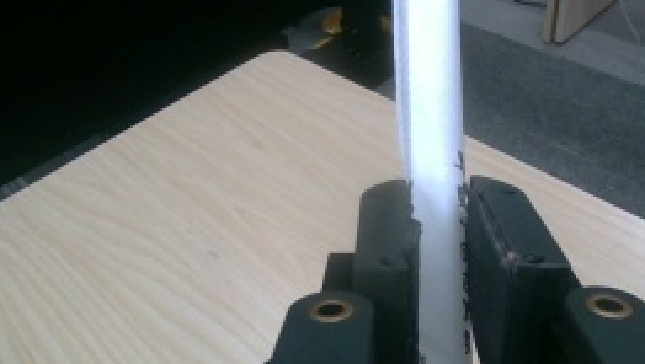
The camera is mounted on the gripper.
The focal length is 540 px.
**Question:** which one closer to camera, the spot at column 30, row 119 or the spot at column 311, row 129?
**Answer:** Of the spot at column 30, row 119 and the spot at column 311, row 129, the shallower in depth is the spot at column 311, row 129.

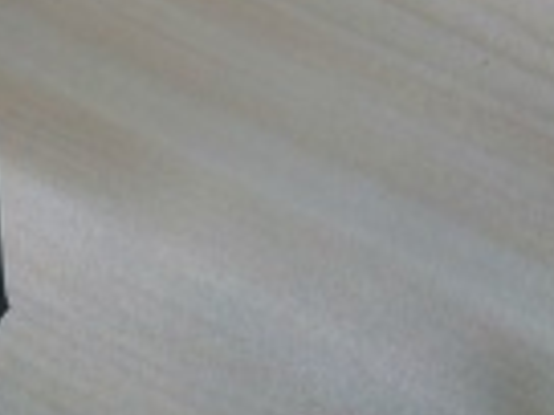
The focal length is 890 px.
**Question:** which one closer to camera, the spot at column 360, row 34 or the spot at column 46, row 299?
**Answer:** Of the spot at column 360, row 34 and the spot at column 46, row 299, the shallower in depth is the spot at column 46, row 299.

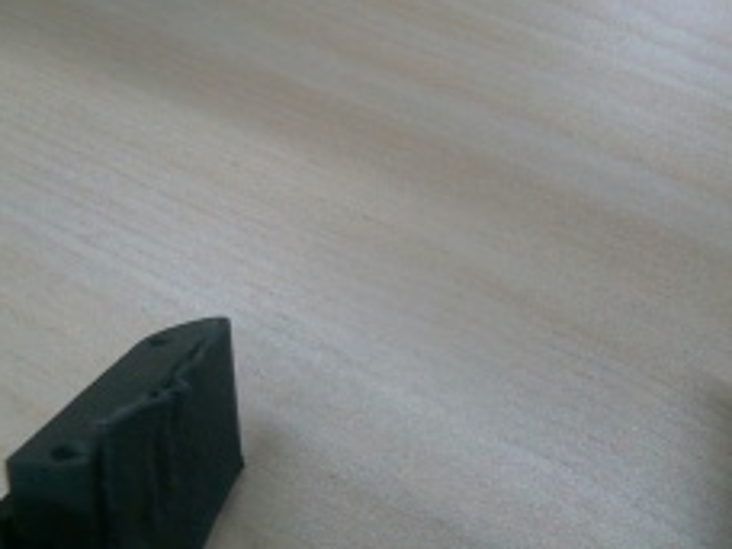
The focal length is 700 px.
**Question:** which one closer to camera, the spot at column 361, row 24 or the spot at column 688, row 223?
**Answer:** Of the spot at column 361, row 24 and the spot at column 688, row 223, the shallower in depth is the spot at column 688, row 223.

